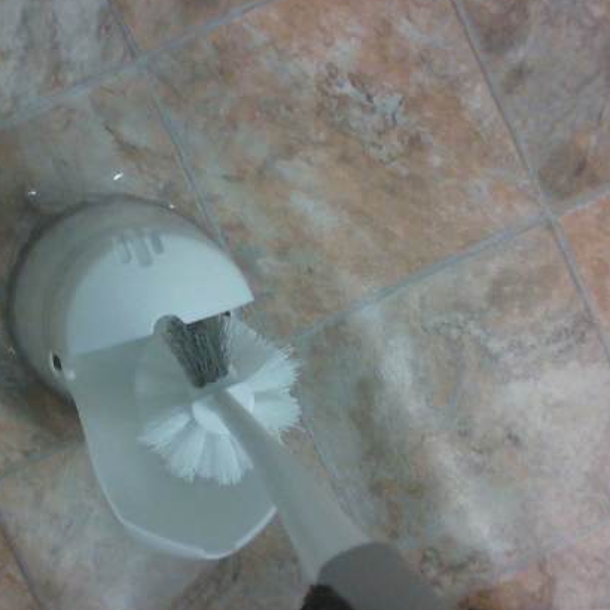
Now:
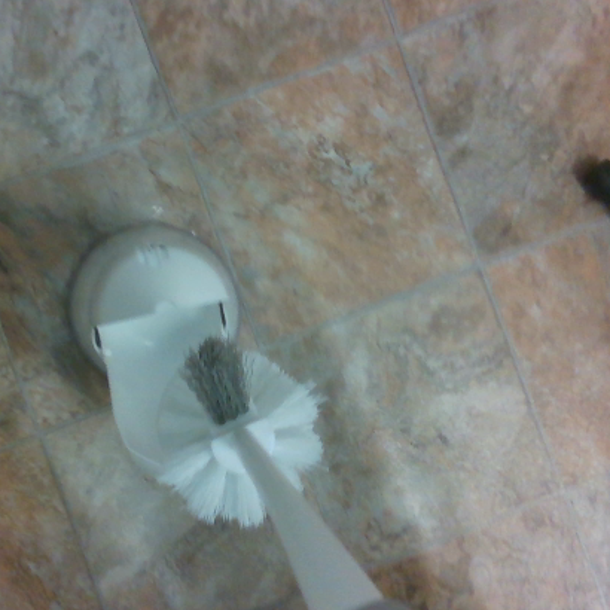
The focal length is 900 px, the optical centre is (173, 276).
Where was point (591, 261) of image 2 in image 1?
out of view
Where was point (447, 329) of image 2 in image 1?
[511, 300]
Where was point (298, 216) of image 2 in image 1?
[308, 173]
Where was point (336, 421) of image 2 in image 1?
[375, 430]
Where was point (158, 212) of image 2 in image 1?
[122, 182]
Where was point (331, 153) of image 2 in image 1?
[346, 88]
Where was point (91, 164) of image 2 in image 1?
[25, 122]
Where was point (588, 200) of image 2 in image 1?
out of view
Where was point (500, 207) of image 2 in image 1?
[568, 137]
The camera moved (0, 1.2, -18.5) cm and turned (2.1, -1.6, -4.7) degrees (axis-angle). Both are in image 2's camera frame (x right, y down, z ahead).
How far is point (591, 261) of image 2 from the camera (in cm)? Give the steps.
In image 1: out of view, so can't triangulate
Estimated depth ≈ 76.6 cm
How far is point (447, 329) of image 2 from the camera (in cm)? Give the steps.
In image 1: (511, 300)
Lens distortion: small
Without the rotation = (511, 300) rotated by (-2.1, 1.6, 4.7) degrees = (536, 363)
Disparity in x = 536 - 447 = 89 px
Pixels from centre = 536 - 173 = 363 px
Depth = (focal length × move right - pixels from centre × move ahead) / disparity = (900 × 0 - 363 × (-18.5)) / 89 = (0 - (-6715.5)) / 89 = 6715.5 / 89 = 75.5 cm
